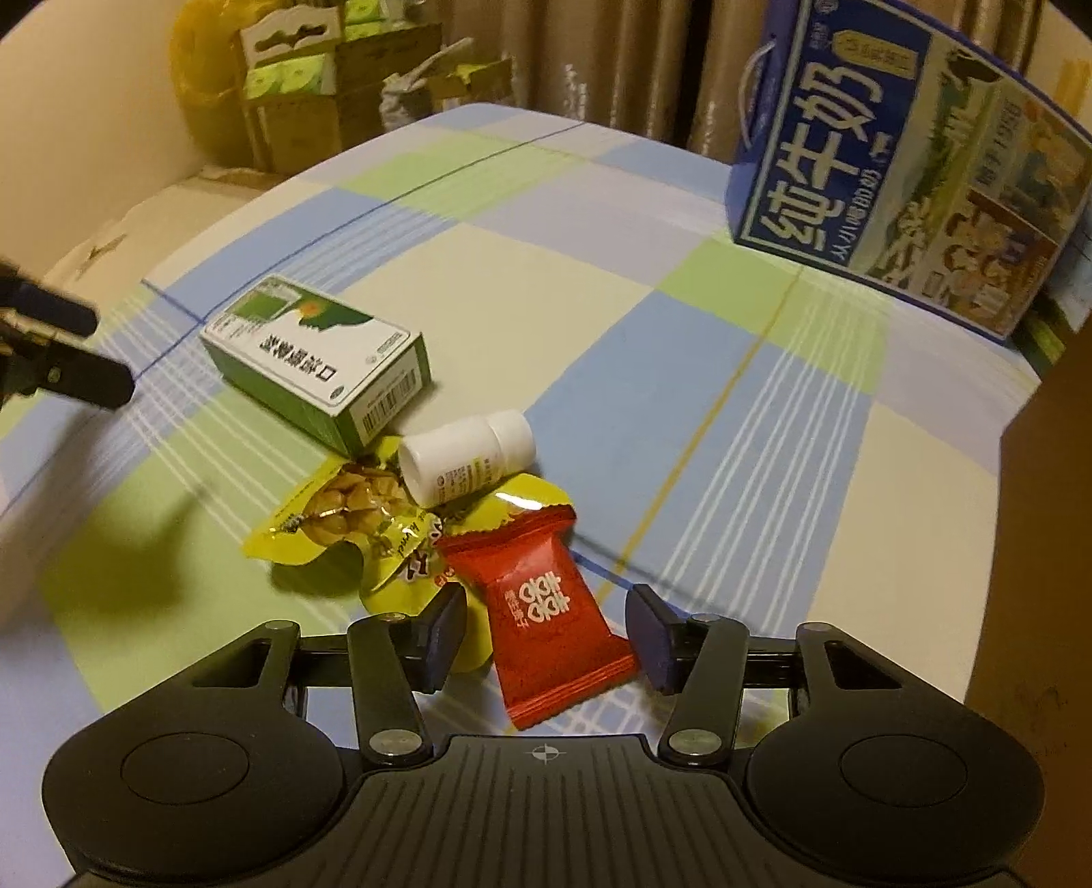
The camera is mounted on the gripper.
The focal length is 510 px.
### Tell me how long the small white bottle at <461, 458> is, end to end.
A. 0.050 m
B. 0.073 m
A.

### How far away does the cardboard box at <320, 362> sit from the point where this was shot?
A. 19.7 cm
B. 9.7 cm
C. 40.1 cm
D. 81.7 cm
A.

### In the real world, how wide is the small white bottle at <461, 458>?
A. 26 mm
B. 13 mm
A.

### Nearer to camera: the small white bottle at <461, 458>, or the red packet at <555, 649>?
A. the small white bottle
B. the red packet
B.

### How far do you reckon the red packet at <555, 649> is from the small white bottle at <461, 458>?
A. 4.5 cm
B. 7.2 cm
B.

